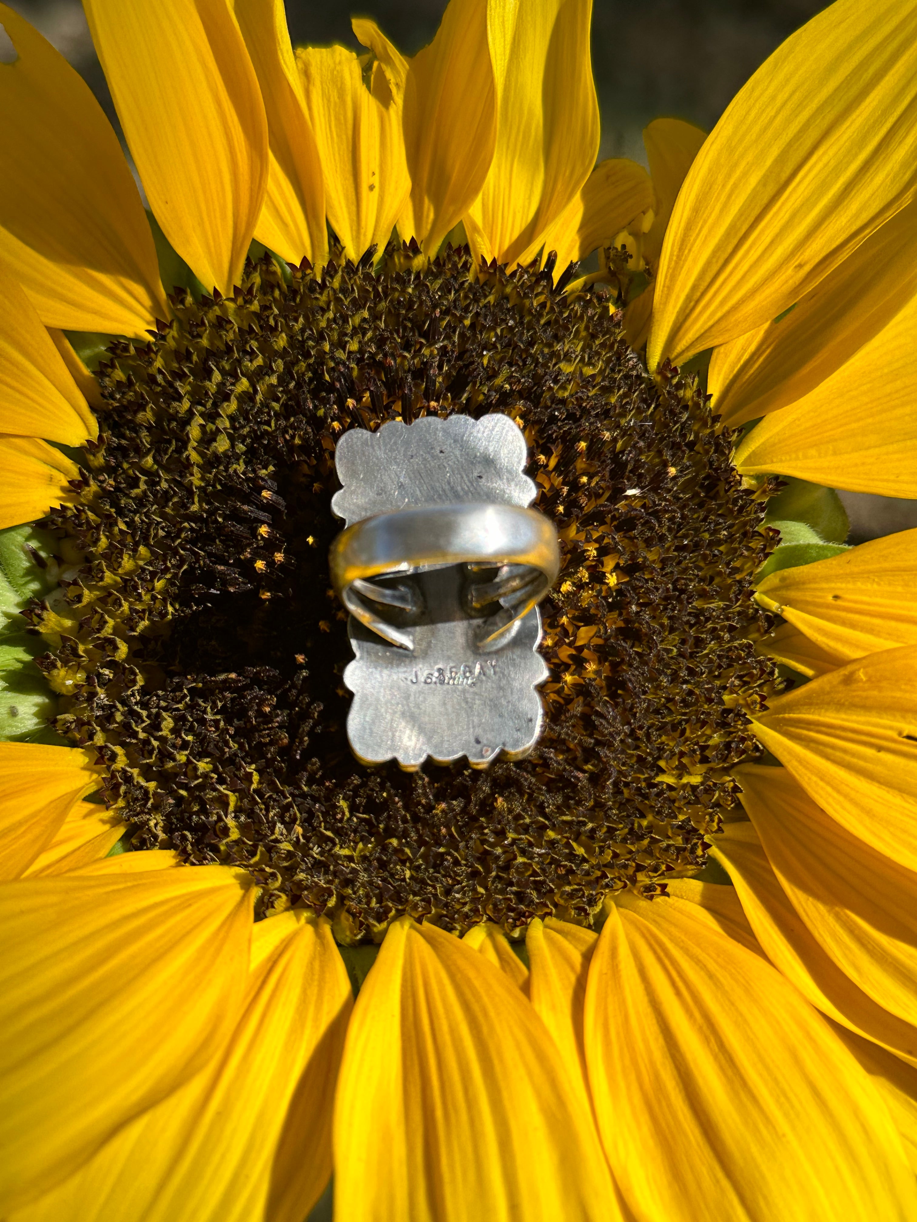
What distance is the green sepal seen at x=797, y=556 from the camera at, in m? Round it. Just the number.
0.18

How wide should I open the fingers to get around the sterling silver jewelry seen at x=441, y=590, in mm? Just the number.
21

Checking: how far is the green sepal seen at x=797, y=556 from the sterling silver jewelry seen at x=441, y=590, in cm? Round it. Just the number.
5

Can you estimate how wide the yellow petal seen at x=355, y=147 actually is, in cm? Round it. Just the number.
1

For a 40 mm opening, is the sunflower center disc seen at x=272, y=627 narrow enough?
No.

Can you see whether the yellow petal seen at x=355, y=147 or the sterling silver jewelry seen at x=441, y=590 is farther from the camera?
yellow petal

